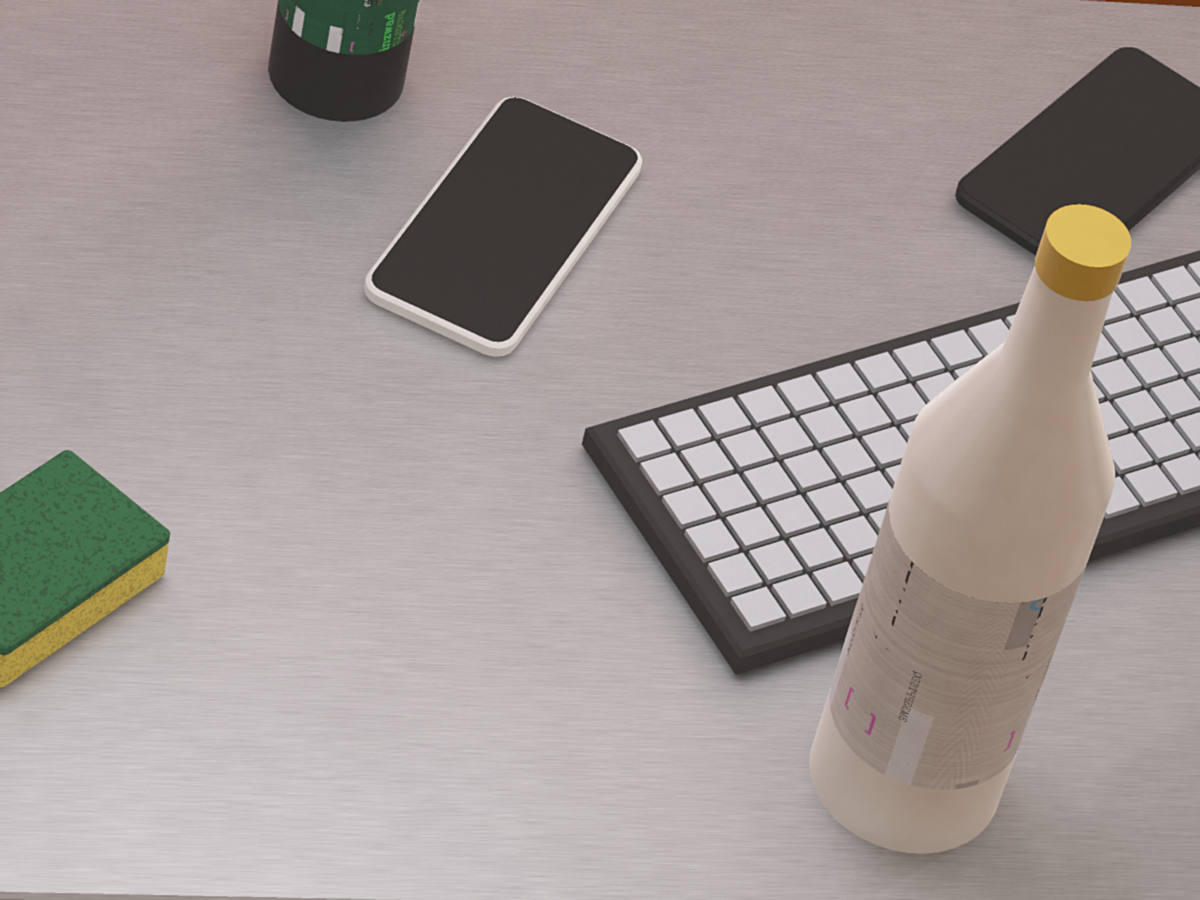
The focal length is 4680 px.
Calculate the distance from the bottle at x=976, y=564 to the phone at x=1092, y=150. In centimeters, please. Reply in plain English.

Taking depth into account, the bottle at x=976, y=564 and the phone at x=1092, y=150 are 44 cm apart.

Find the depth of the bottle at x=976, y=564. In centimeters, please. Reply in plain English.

Along the camera's viewing axis, the bottle at x=976, y=564 is 168 cm out.

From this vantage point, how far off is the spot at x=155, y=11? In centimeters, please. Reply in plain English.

The z-distance from the camera to the spot at x=155, y=11 is 205 cm.

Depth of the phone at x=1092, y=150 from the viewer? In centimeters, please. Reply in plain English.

The distance between the camera and the phone at x=1092, y=150 comes out to 208 cm.

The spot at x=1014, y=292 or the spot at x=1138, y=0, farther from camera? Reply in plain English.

Of the spot at x=1014, y=292 and the spot at x=1138, y=0, the one sitting further away is the spot at x=1138, y=0.

